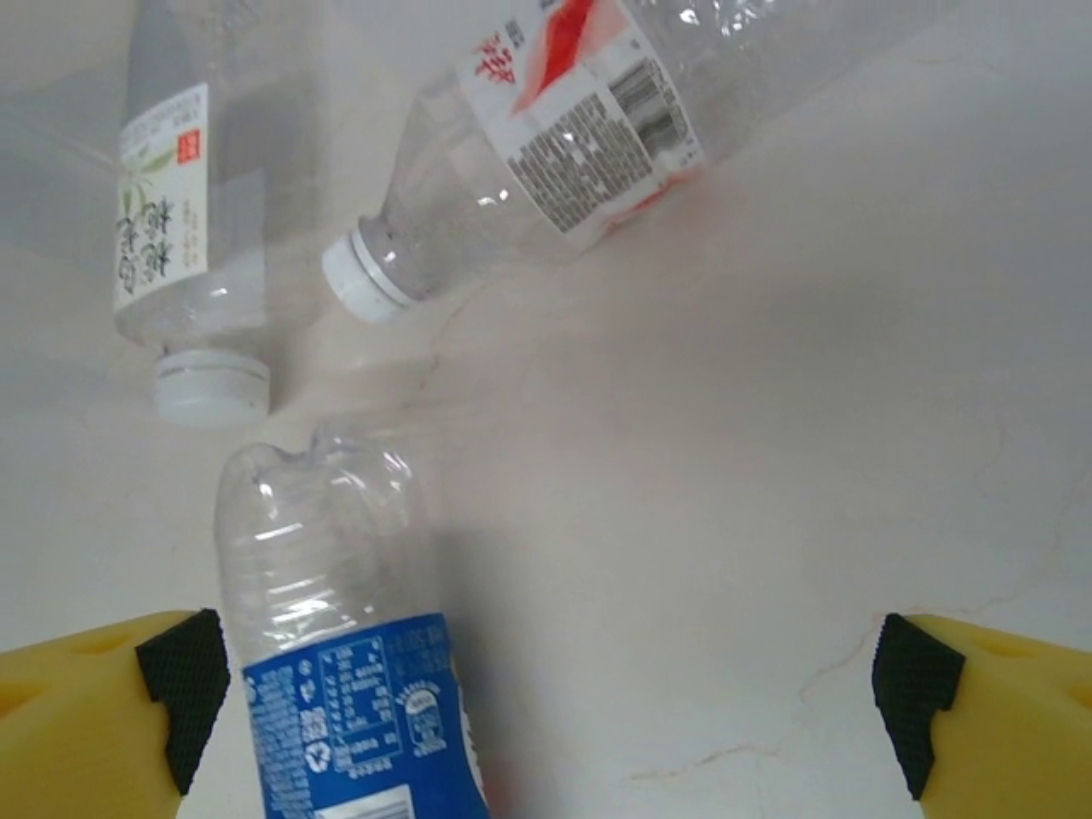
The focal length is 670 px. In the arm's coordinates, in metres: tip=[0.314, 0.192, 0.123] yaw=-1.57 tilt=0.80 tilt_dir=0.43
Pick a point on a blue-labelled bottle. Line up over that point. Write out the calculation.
Blue-labelled bottle: at (342, 683)
Spot straight below the gripper: (701, 611)
Gap right in the picture ≈ -0.085 m
Gap up in the picture ≈ -0.018 m
Picture right, in the arm's axes = (cos(yaw), sin(yaw)) = (cos(-1.57), sin(-1.57)) = (0.001, -1.000)
Picture up, in the arm's axes = (-sin(yaw), cos(yaw)) = (1.000, 0.001)
Move = gap right * picture right + gap up * picture up = -0.085 * (0.001, -1.000) + (-0.018) * (1.000, 0.001) = (-0.018, 0.085) m
Goal = tip + move = (0.314, 0.192) + (-0.018, 0.085) = (0.296, 0.277) m
Distance to move = sqrt((-0.018)^2 + 0.085^2) = 0.087 m
Lined up before the move (within 0.02 m)? 0.087 >= 0.02, so no
